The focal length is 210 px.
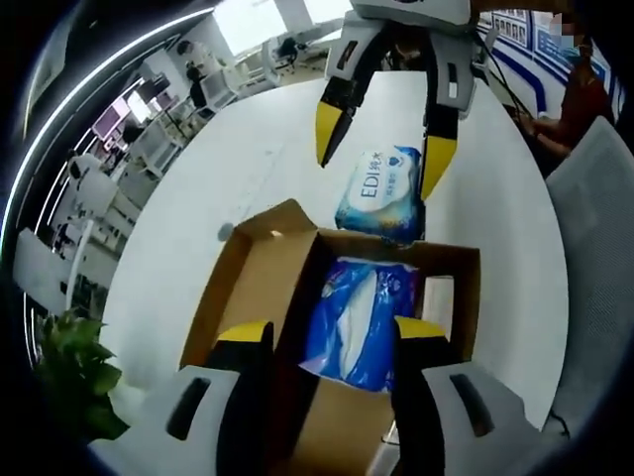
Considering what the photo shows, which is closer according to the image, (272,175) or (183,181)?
(272,175)

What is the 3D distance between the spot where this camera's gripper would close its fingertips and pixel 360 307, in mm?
73

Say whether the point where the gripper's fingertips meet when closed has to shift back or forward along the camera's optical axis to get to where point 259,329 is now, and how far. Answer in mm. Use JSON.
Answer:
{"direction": "back", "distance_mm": 29}

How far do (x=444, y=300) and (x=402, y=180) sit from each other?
0.141 m

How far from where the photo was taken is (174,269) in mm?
360

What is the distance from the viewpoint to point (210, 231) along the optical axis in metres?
0.378

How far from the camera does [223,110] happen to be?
2.733ft

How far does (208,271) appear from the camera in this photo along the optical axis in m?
0.327

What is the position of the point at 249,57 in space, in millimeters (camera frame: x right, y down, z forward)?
(-1528, -3462, 2934)

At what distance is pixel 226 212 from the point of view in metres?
0.391

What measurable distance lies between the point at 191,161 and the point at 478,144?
2.757ft

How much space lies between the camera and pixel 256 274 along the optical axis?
0.855 ft

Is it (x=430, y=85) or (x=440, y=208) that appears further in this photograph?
(x=440, y=208)

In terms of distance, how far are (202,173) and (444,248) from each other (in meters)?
0.618

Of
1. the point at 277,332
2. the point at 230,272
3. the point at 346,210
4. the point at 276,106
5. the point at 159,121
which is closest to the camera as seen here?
the point at 277,332

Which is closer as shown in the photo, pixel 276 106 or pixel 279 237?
pixel 279 237

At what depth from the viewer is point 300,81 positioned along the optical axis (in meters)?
2.728

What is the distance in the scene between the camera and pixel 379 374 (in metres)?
0.142

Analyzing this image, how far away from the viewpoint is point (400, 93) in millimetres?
458

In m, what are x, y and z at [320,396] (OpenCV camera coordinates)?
(-0.005, 0.193, 0.186)

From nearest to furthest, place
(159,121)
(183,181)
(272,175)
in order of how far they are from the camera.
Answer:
(272,175), (183,181), (159,121)

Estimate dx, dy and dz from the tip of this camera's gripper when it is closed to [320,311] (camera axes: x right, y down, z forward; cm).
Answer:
(-0.2, 2.7, 6.2)

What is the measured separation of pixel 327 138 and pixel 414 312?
0.542ft

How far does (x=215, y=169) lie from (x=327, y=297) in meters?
0.497

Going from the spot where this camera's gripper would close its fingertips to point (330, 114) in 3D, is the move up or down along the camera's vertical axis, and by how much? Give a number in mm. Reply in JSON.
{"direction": "up", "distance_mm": 131}

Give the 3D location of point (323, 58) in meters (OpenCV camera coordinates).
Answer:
(-0.033, -3.354, 3.093)
